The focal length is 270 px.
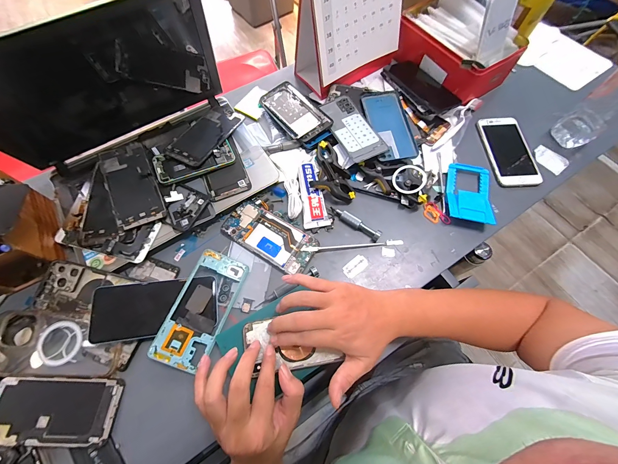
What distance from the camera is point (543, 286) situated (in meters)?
1.118

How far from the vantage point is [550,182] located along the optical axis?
1.573 feet

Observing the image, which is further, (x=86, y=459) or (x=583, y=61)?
(x=583, y=61)

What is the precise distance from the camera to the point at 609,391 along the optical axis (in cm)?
20.5

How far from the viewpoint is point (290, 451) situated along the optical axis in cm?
50.8

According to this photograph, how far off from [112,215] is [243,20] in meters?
2.152

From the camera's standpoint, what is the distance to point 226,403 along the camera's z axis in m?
0.286

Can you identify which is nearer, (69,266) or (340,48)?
(69,266)

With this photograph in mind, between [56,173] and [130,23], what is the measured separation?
301 millimetres

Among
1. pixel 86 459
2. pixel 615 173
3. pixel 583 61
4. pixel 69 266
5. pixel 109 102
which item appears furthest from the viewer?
pixel 615 173

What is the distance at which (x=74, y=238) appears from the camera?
0.410 m

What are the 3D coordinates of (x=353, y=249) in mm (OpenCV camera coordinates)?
(74, 28, 439)

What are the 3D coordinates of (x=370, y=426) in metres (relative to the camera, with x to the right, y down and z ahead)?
(0.081, 0.257, 0.352)

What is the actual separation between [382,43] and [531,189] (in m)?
0.406

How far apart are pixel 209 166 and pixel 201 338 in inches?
10.99

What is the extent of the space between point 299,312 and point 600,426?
0.257 metres

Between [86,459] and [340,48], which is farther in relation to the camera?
[340,48]

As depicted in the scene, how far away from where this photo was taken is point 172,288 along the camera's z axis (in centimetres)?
39.0

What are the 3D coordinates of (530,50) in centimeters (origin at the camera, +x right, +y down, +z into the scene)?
(55.2, -45.2, 66.3)

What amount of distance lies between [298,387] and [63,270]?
0.383 m

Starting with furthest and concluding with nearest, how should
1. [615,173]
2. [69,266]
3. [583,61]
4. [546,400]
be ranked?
[615,173] → [583,61] → [69,266] → [546,400]

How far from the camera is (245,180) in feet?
1.516

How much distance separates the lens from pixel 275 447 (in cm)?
29.0
